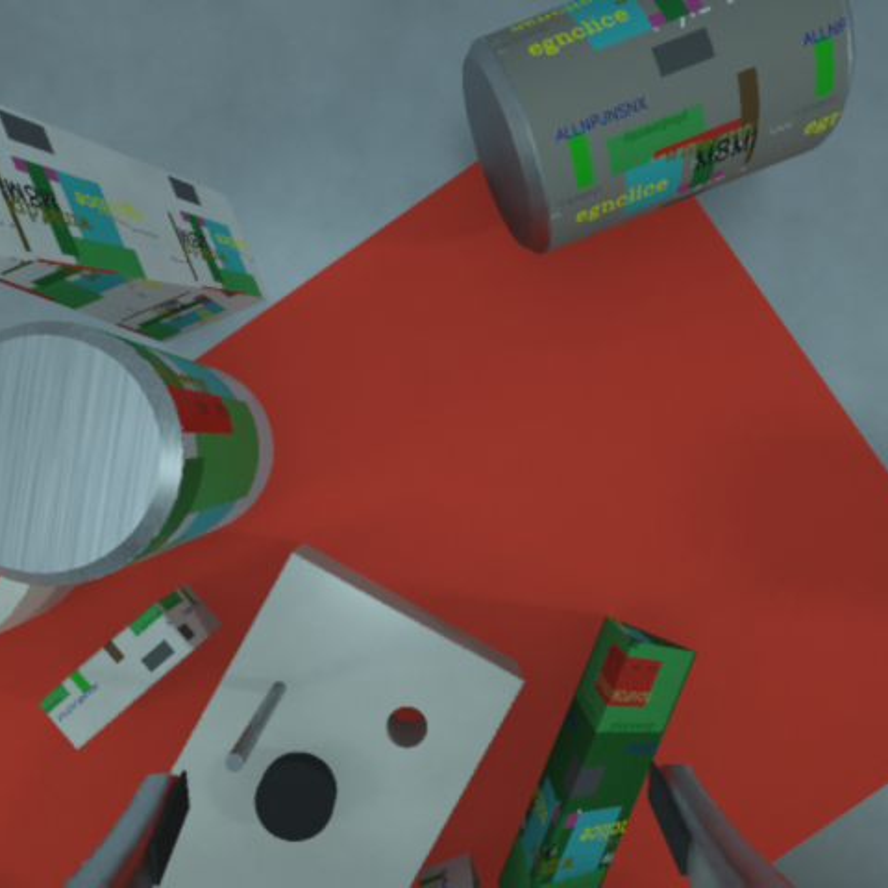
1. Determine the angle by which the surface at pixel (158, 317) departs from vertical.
0 deg.
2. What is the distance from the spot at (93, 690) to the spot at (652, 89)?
11 in.
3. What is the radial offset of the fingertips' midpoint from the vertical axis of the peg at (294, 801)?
3 in.
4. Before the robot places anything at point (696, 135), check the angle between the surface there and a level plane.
43 deg.
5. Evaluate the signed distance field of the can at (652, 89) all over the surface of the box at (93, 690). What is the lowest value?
7 in.
